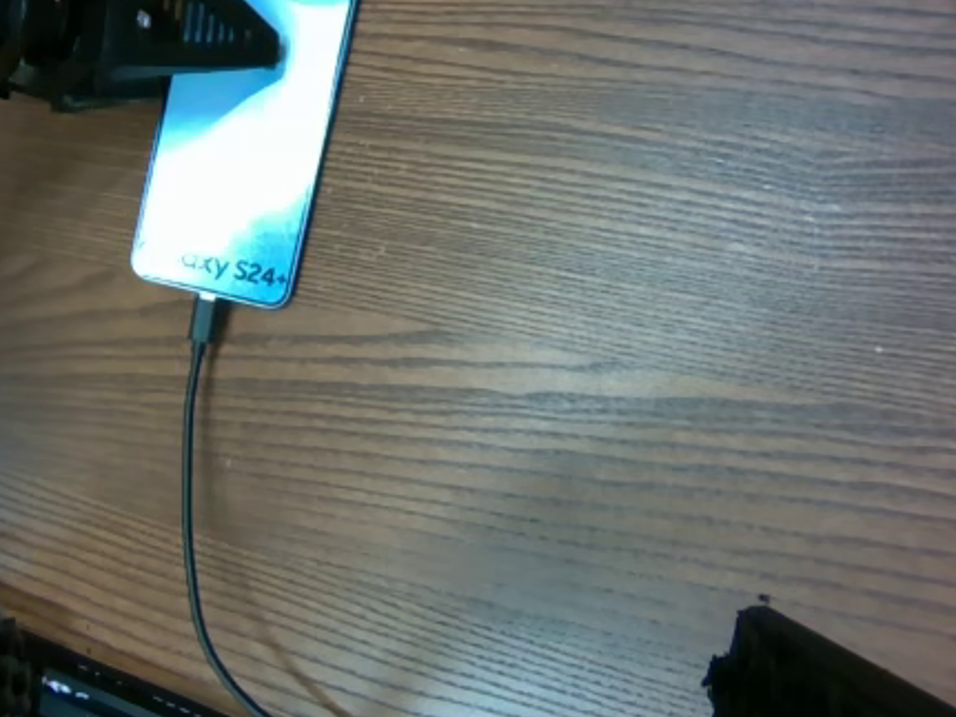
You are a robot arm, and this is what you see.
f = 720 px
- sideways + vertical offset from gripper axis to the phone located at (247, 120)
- 6.5 centimeters to the left / 4.0 centimeters up
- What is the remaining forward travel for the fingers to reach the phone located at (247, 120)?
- 28.4 centimeters
